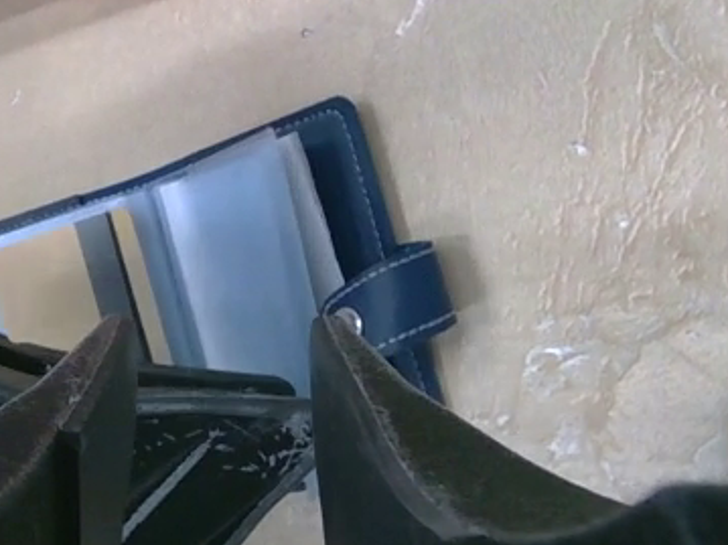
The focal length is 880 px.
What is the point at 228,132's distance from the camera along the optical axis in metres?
0.257

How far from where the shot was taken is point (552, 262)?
222mm

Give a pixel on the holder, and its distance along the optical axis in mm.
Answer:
[329, 181], 233 mm

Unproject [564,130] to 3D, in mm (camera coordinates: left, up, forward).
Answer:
(-46, 34, 216)

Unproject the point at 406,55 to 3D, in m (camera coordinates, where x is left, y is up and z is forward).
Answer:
(-0.010, 0.056, 0.230)

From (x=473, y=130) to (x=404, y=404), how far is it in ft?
0.438

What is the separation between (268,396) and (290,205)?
1.98 inches

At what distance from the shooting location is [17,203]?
0.299m

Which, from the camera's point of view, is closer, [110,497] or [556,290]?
[110,497]

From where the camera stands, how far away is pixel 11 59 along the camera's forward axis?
0.957 feet

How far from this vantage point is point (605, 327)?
0.219m

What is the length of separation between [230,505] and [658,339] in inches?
4.17

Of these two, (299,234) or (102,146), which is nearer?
(299,234)

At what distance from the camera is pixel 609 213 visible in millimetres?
215

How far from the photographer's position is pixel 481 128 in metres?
0.224

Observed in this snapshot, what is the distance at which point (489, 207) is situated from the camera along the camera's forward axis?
227 mm

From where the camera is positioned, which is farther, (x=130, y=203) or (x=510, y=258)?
(x=130, y=203)

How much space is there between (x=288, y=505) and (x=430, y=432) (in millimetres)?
182
